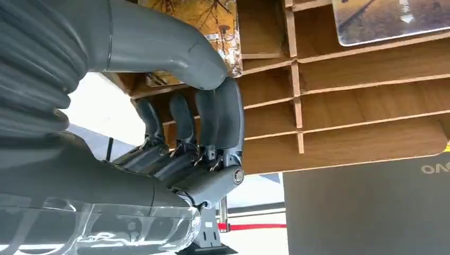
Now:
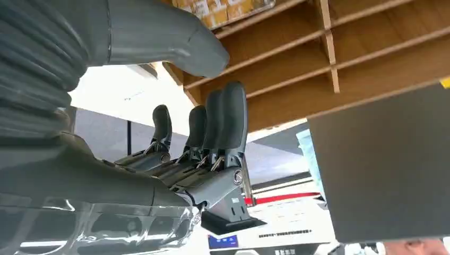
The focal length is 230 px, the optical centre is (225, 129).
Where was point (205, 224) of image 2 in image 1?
hidden
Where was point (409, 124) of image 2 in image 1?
[376, 190]
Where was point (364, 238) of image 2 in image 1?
out of view
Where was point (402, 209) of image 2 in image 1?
out of view
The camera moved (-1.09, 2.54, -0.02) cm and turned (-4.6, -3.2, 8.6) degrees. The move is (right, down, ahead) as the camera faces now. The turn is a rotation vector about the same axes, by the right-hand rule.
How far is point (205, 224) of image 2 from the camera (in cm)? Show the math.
Same point in image 1: hidden, so can't triangulate
Depth by eye ≈ 116.0 cm
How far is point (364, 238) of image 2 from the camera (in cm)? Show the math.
Same point in image 1: out of view, so can't triangulate
Depth by eye ≈ 21.3 cm
